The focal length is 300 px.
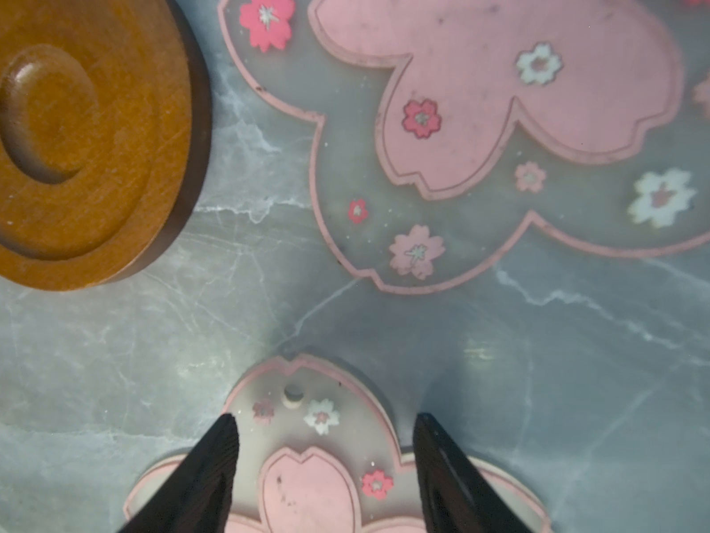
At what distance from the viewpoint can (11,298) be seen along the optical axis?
0.356ft

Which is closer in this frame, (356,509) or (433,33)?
(433,33)

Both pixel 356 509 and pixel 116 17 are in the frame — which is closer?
pixel 116 17

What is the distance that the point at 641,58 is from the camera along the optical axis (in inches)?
3.34

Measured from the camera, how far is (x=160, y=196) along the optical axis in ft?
0.289

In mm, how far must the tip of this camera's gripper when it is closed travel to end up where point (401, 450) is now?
27

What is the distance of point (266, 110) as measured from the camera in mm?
92

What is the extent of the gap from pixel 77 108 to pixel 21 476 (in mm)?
148

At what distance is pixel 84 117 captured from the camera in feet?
0.294

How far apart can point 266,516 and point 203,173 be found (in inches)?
4.69

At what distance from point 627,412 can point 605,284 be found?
0.120ft

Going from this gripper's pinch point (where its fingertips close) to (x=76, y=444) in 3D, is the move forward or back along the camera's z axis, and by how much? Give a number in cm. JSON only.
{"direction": "forward", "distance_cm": 1.9}

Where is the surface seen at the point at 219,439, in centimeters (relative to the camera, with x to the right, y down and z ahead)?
(-3.7, 4.4, 7.9)

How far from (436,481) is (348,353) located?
40 mm

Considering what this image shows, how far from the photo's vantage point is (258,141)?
94 mm

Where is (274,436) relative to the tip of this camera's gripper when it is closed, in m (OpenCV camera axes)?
(-0.020, 0.009, 0.011)

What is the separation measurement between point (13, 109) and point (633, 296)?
206mm

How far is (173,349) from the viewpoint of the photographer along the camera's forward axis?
0.106 m

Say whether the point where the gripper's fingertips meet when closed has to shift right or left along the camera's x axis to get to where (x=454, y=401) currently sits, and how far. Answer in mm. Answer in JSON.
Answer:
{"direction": "right", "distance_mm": 40}

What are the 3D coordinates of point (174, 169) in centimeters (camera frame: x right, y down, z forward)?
(-5.6, -2.8, 8.7)

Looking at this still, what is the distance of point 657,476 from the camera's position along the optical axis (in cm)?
9.9

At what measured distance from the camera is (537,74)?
0.086m

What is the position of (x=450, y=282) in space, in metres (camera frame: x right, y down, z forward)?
(0.029, 0.004, 0.096)

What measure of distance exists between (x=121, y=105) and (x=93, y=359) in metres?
0.090
